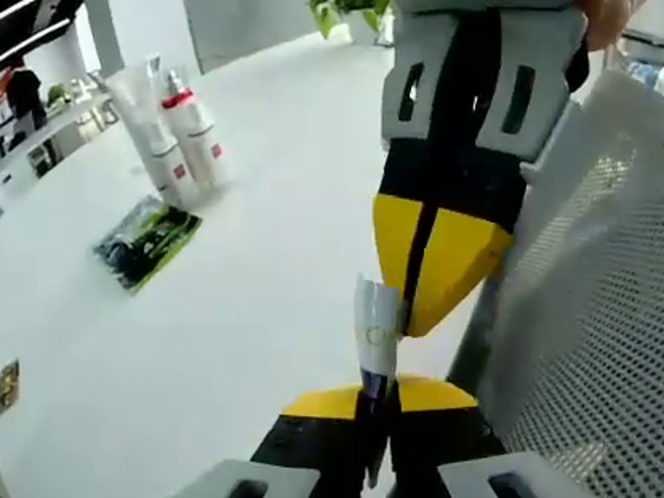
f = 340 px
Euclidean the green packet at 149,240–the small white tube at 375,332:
13 inches.
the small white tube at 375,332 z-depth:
4 inches.
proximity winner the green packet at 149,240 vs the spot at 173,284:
The spot at 173,284.
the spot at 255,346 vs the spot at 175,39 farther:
The spot at 175,39.
